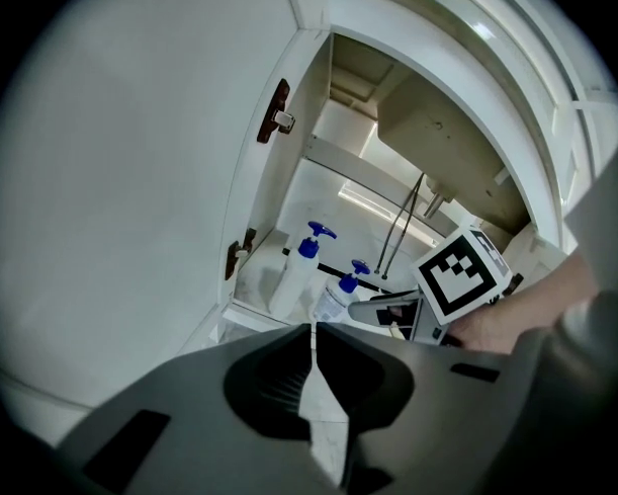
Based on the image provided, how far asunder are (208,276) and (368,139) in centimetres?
64.6

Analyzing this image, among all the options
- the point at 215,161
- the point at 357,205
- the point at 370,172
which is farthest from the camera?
the point at 357,205

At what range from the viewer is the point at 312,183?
589 mm

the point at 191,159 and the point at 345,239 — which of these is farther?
the point at 345,239

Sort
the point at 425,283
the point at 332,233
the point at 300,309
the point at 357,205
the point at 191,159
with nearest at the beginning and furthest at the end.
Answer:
the point at 191,159, the point at 425,283, the point at 332,233, the point at 300,309, the point at 357,205

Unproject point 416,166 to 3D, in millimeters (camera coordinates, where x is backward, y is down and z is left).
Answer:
(-387, -257, -336)

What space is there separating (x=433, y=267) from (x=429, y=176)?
453 mm

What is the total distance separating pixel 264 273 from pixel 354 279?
0.230 metres

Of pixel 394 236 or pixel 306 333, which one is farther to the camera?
pixel 394 236

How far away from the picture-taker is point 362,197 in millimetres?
604

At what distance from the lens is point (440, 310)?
10.4cm

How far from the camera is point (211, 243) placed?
0.454ft

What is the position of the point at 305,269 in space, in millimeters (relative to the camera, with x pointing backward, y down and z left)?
(-241, 36, 5)

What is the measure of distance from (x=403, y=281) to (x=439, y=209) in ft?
1.399

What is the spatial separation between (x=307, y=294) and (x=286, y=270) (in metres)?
0.165

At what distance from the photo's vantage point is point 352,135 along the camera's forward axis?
47.9 centimetres

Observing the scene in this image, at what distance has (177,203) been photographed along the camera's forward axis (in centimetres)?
7.6

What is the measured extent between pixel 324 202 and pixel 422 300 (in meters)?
0.558

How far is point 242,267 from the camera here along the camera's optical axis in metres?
0.365

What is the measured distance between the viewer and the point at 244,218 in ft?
0.598

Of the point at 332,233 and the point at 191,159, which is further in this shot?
the point at 332,233

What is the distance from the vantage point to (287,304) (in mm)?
274

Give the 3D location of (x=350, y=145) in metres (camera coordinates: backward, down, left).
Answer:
(-0.495, -0.382, -0.152)
